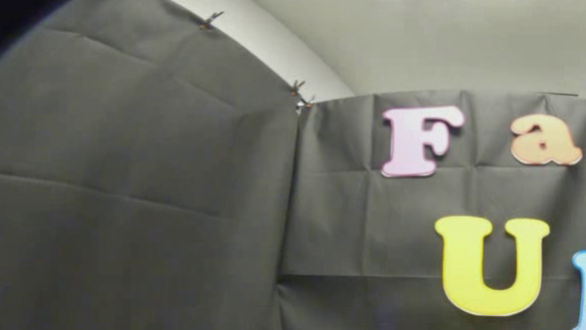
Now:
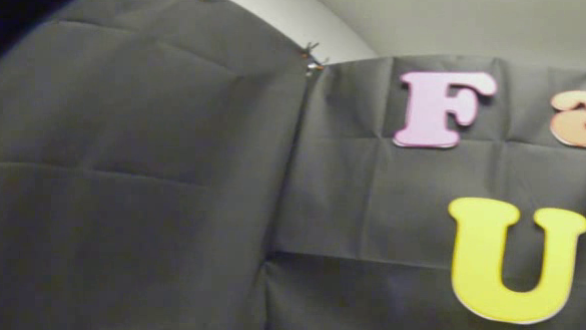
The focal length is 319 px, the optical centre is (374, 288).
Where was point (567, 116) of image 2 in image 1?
[524, 139]
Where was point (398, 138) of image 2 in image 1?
[385, 170]
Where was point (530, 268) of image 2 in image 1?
[506, 269]
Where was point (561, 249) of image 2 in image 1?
[530, 251]
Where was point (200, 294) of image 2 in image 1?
[226, 312]
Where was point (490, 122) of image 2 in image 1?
[461, 150]
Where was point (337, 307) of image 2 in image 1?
[345, 318]
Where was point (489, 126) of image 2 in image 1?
[460, 154]
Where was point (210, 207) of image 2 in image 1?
[230, 234]
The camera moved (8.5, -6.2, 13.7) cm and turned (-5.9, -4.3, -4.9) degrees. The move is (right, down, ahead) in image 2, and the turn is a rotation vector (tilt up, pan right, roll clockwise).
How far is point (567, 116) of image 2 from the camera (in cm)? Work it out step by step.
Same point in image 1: (524, 139)
Lens distortion: too large to triangulate
Depth ≈ 67.8 cm
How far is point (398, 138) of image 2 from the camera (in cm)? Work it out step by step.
Same point in image 1: (385, 170)
Lens distortion: too large to triangulate
Depth ≈ 84.7 cm
